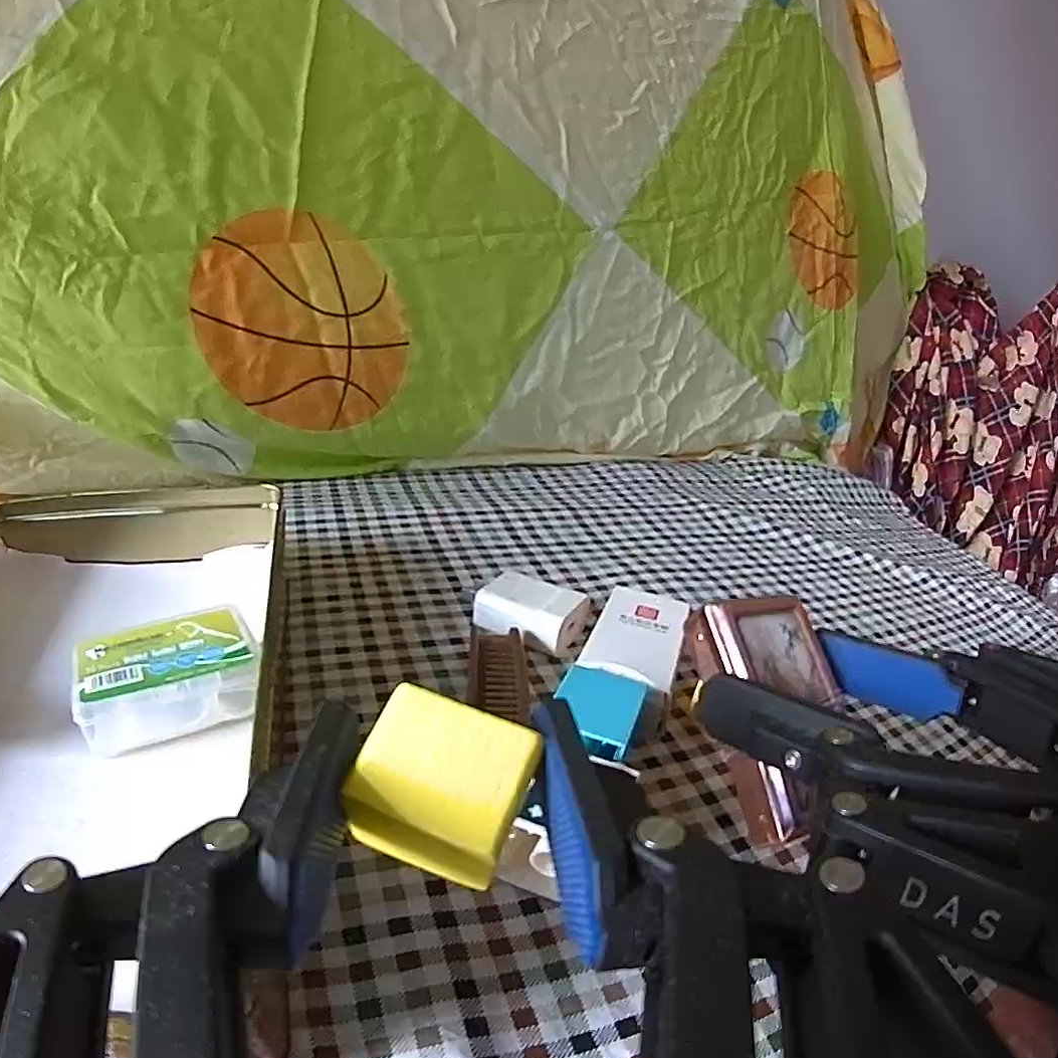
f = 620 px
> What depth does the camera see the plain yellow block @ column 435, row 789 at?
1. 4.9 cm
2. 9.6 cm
2
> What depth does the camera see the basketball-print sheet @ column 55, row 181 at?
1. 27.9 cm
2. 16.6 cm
1
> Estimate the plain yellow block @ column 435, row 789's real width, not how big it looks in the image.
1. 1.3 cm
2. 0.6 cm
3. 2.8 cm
3
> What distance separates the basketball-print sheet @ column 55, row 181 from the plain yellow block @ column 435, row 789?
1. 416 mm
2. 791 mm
1
